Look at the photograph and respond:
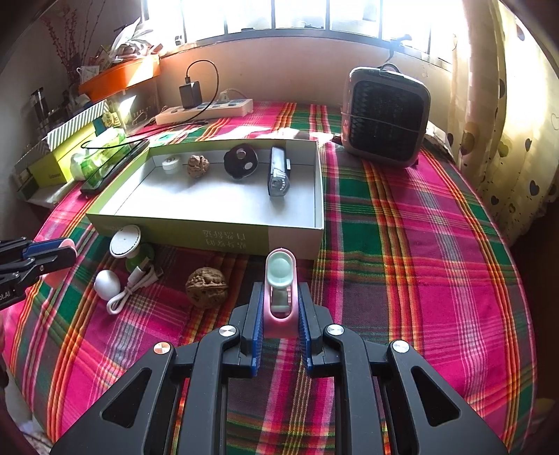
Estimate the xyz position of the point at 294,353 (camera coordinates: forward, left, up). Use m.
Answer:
(0.123, -0.010, -0.076)

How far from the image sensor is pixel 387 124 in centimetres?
22.3

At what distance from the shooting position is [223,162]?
0.880 ft

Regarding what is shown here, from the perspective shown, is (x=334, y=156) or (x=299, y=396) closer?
(x=299, y=396)

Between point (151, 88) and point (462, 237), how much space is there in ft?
2.69

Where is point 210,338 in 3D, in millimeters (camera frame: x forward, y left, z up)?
(74, 26, -40)

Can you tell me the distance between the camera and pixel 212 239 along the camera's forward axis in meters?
0.16

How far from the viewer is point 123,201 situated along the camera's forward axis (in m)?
0.22

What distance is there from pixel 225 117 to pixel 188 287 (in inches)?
16.29

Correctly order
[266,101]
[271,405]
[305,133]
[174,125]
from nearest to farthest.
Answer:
[271,405] < [305,133] < [174,125] < [266,101]

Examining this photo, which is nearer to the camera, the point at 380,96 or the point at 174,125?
the point at 380,96

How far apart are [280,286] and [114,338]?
0.475 ft

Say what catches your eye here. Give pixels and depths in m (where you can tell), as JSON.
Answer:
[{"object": "walnut", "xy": [197, 165], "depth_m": 0.233}, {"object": "small fan heater", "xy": [384, 115], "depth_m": 0.217}, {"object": "curtain", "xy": [489, 123]}, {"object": "white cable", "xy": [132, 287]}, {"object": "white egg-shaped plug", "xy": [106, 284], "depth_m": 0.131}, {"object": "flashlight", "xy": [278, 174], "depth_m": 0.201}]

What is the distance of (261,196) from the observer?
0.22 metres

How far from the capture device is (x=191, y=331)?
0.13 metres

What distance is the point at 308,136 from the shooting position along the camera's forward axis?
0.33 meters

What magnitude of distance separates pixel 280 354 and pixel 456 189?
336 millimetres

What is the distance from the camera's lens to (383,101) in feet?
0.67
